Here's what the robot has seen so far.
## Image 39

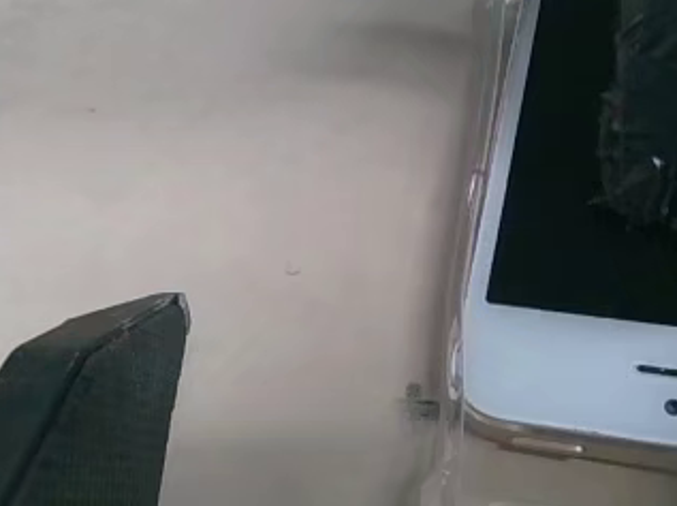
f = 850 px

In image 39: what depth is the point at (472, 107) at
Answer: 5.7 in.
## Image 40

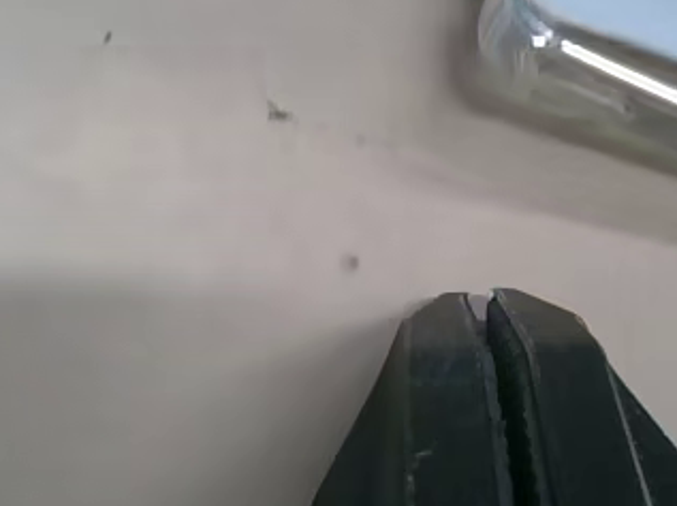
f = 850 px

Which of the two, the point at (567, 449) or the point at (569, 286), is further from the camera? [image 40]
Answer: The point at (569, 286).
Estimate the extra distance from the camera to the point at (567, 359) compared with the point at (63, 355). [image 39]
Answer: 1.1 in.
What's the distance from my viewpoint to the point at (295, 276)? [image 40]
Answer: 4.0 in.
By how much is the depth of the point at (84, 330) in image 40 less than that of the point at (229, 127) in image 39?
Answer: 1.9 in.
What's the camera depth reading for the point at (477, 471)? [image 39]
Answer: 4.2 in.
